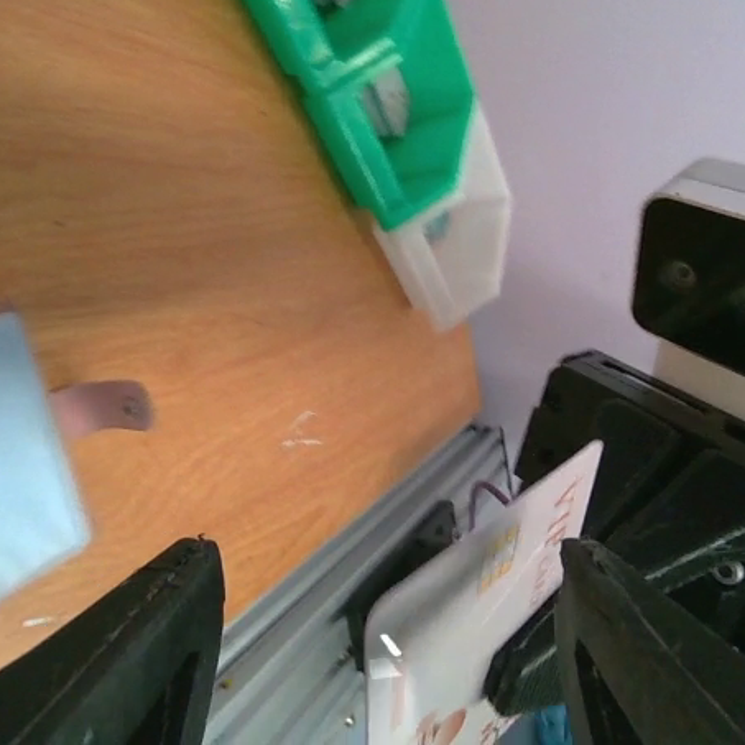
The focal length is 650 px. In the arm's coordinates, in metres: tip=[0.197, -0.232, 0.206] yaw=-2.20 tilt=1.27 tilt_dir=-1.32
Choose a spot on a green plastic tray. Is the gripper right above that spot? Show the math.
Green plastic tray: pixel (395, 22)
Spot straight below the gripper: (388, 573)
Gap right in the picture ≈ 0.199 m
Gap up in the picture ≈ 0.357 m
Picture right, in the arm's axes = (cos(yaw), sin(yaw)) = (cos(-2.20), sin(-2.20)) = (-0.589, -0.808)
Picture up, in the arm's axes = (-sin(yaw), cos(yaw)) = (0.808, -0.589)
Move = gap right × picture right + gap up × picture up = 0.199 × (-0.589, -0.808) + 0.357 × (0.808, -0.589) = (0.171, -0.371) m
Goal = tip + move = (0.197, -0.232) + (0.171, -0.371) = (0.368, -0.603) m
Length of the move = √(0.171² + (-0.371)²) = 0.409 m
Lined up (within 0.02 m)? 0.409 ≥ 0.02, so no
